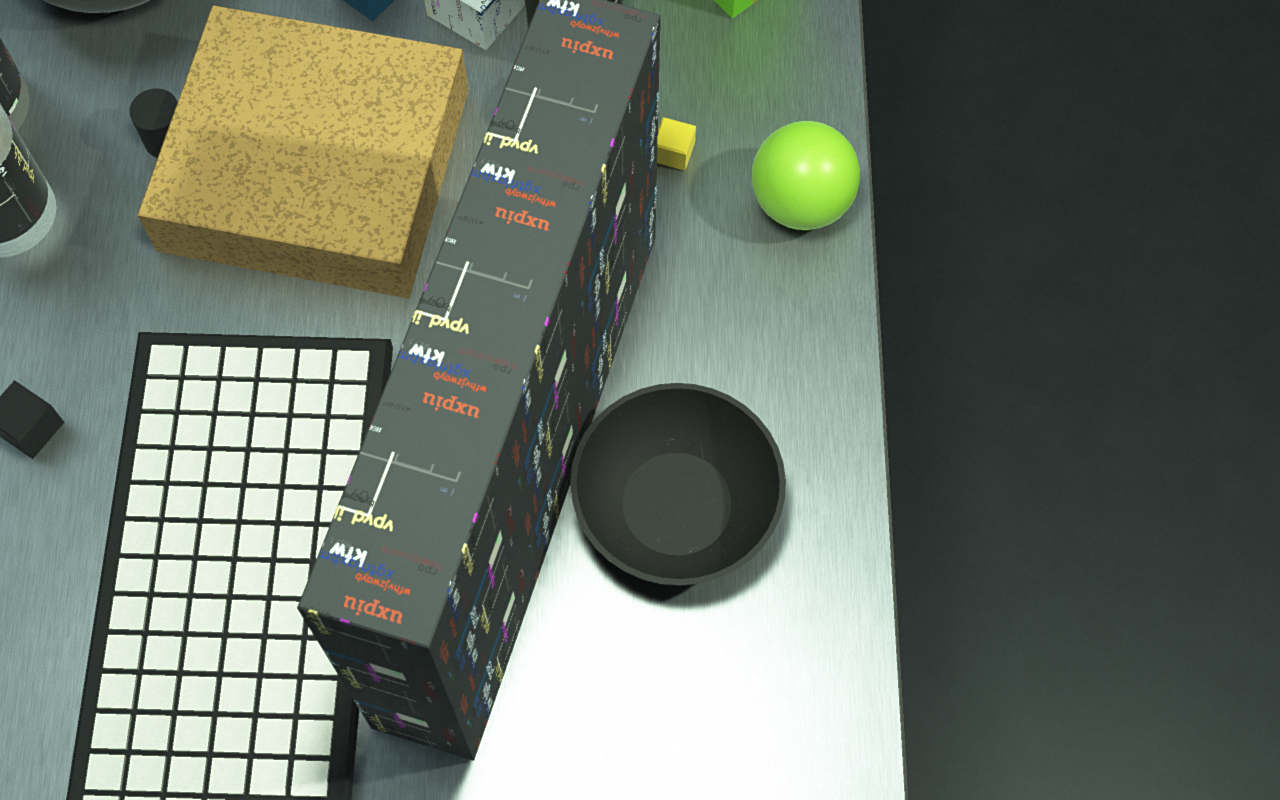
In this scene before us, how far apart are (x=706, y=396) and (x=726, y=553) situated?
0.256 feet

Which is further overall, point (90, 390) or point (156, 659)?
point (90, 390)

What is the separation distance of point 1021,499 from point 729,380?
2.710 feet

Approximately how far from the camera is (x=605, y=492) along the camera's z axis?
34.69 inches

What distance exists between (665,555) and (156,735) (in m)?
0.26

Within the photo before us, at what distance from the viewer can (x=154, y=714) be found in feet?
2.74

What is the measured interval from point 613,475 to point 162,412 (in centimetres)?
22.9

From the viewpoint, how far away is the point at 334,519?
671 millimetres

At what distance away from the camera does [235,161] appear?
3.017ft

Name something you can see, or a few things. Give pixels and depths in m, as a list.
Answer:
- box (307, 151): 0.922 m
- cube (675, 143): 0.951 m

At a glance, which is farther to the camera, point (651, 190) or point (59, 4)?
point (59, 4)

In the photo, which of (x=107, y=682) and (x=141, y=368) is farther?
(x=141, y=368)

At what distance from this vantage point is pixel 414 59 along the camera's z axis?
94.4cm

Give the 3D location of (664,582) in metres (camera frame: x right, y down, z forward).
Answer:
(0.012, 0.086, 0.838)

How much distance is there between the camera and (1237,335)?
5.714 ft

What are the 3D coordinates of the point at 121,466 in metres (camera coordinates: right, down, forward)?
(-0.258, 0.033, 0.882)

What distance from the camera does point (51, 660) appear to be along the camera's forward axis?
0.86 meters

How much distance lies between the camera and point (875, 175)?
5.941 ft
